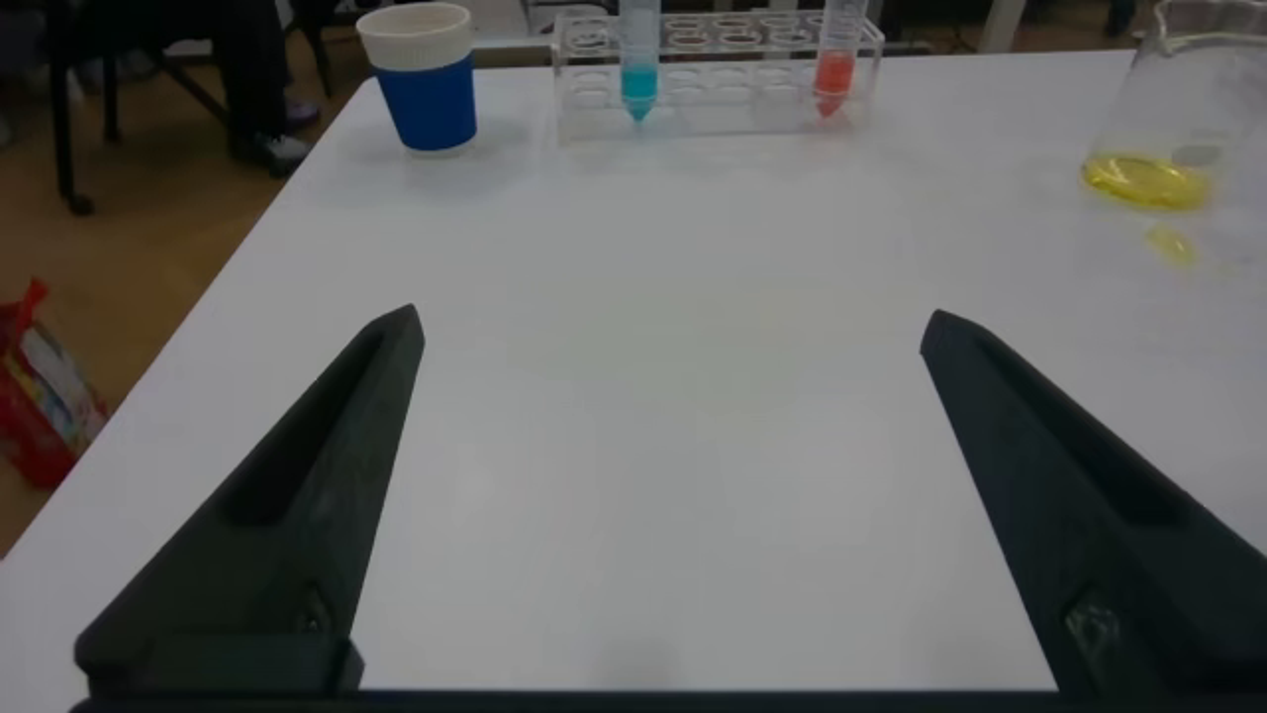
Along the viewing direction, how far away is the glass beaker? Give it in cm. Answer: 36.2 cm.
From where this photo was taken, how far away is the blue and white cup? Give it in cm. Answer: 42.4 cm.
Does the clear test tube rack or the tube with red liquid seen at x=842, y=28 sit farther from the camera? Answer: The clear test tube rack.
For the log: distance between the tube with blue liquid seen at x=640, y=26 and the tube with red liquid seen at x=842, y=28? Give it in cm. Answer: 14.4 cm.
